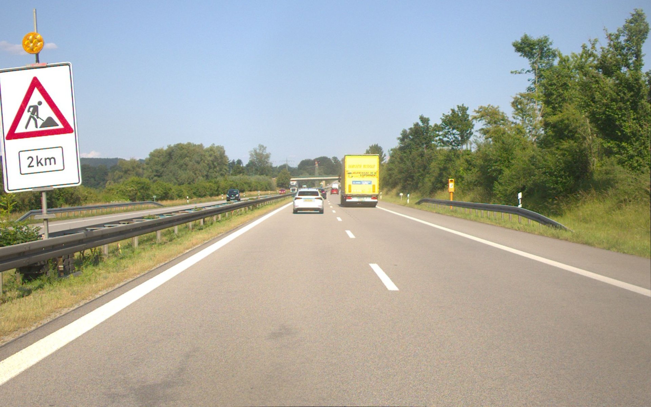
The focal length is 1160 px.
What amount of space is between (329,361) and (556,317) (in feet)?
14.3

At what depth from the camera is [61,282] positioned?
56.3ft

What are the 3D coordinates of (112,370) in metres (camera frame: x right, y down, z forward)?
(-1.71, 1.38, 9.45)

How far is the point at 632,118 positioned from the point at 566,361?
3886cm

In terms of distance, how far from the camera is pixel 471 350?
1067 centimetres

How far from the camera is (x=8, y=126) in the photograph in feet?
61.2

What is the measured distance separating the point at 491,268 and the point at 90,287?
7930 millimetres

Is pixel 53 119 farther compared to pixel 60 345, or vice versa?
pixel 53 119

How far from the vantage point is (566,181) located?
55.9m

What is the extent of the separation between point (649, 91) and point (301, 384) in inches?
1607

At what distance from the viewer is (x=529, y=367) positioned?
9.76m

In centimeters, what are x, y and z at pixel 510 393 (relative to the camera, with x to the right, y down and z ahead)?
(137, 142, 852)

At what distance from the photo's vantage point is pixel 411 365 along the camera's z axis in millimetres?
9759

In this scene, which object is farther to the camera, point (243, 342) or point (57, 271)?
point (57, 271)

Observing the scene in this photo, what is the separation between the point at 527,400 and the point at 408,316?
17.4 ft

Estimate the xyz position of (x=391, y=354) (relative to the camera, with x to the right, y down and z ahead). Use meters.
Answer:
(0.61, 1.37, 10.33)

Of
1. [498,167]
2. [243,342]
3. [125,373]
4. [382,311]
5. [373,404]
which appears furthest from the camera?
[498,167]

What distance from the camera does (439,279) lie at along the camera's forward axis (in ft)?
61.2

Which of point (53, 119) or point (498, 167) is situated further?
point (498, 167)

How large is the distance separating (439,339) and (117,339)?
3.16 metres

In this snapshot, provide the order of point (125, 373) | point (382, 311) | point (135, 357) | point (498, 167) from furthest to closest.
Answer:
1. point (498, 167)
2. point (382, 311)
3. point (135, 357)
4. point (125, 373)

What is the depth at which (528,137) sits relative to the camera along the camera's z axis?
73258mm

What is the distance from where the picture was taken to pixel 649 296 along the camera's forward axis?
16125 mm
